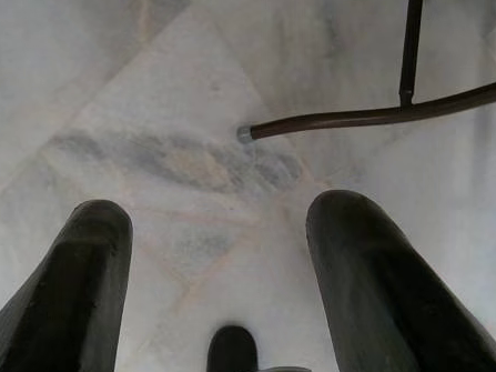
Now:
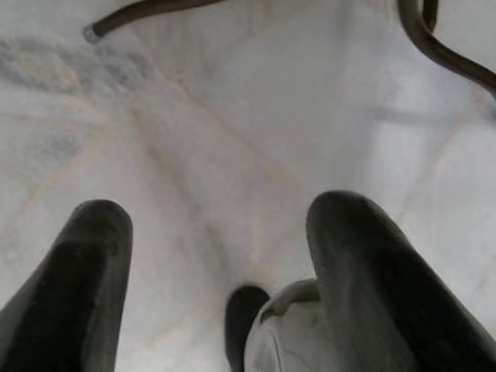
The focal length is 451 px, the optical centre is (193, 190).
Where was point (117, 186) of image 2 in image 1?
[268, 284]
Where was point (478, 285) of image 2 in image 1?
out of view
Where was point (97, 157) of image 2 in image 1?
[248, 256]
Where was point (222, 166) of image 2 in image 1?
hidden
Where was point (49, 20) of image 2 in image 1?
[200, 118]
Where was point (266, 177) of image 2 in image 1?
hidden
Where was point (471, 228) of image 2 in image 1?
out of view
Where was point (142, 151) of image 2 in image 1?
[293, 252]
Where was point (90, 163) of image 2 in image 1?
[242, 262]
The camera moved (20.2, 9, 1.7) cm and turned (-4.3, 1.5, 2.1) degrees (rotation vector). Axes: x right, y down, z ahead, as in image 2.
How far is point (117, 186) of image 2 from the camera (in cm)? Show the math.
In image 1: (268, 284)
Lens distortion: small
Without the rotation = (268, 284) rotated by (4.3, -1.5, -2.1) degrees = (258, 246)
Parallax in x = 258 - 117 = 141 px
Pixels from centre = 258 - 193 = 65 px
Depth = (focal length · move right - pixels from centre · move ahead) / parallax = (451 · 20.2 - 65 · 1.7) / 141 = (9110.2 - 110.5) / 141 = 8999.7 / 141 = 63.8 cm
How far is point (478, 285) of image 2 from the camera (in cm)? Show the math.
In image 1: out of view, so can't triangulate
Estimated depth ≈ 63.9 cm
